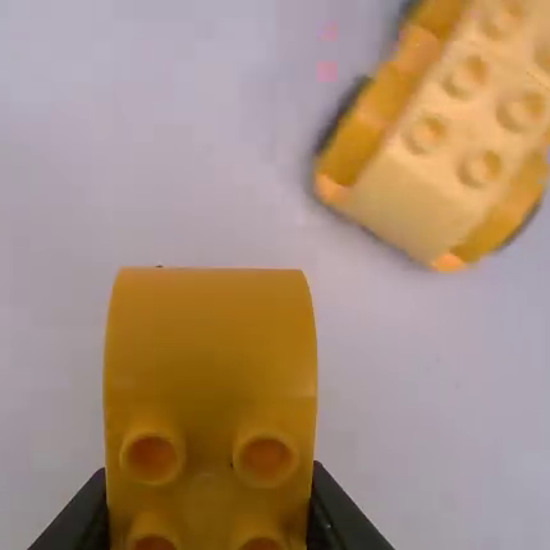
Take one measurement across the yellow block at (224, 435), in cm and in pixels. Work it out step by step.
Real span ≈ 3.1 cm
Edge pixels: (105, 435), (315, 435)
Apparent span = 315 - 105 = 210 px
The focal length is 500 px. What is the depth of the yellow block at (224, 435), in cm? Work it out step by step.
Depth = focal length · real span / apparent span = 500 · 3.1 / 210 = 7.4 cm
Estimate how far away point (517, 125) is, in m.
0.122
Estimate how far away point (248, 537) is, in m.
0.074
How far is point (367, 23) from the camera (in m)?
0.160
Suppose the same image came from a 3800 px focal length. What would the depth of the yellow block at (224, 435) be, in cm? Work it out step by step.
Depth = focal length · real span / apparent span = 3800 · 3.1 / 210 = 56.1 cm
